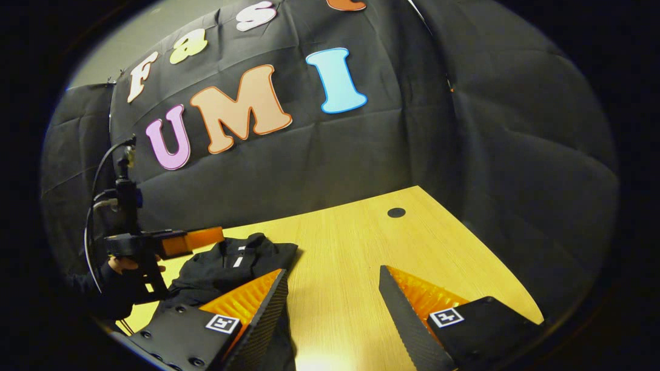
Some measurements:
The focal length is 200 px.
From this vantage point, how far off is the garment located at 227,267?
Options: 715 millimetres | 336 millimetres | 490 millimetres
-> 490 millimetres
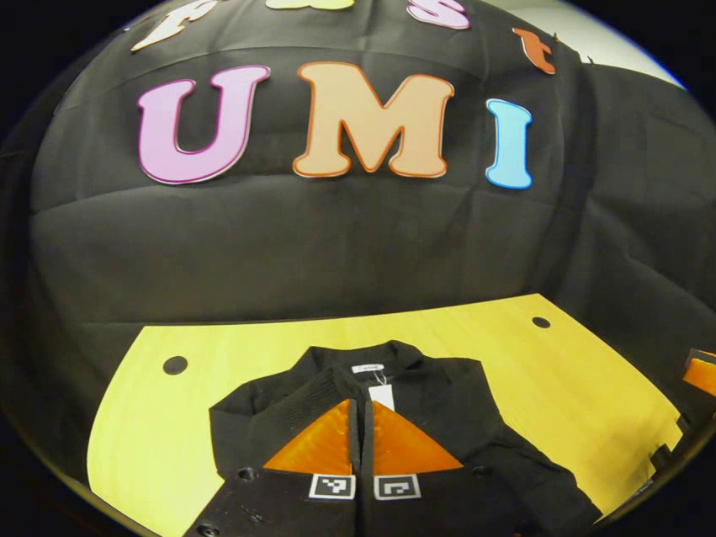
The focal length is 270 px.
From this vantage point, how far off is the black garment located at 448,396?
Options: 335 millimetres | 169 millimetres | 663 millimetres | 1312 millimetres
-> 335 millimetres
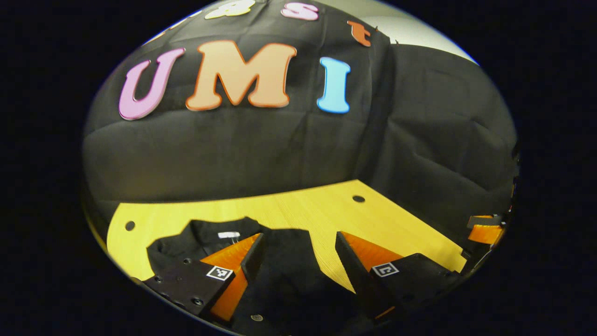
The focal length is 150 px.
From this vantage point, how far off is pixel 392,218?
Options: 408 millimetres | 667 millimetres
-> 408 millimetres
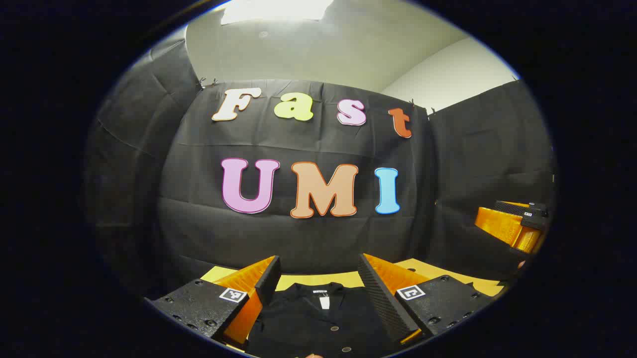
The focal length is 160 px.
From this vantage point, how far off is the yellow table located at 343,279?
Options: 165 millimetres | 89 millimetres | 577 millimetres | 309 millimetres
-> 577 millimetres
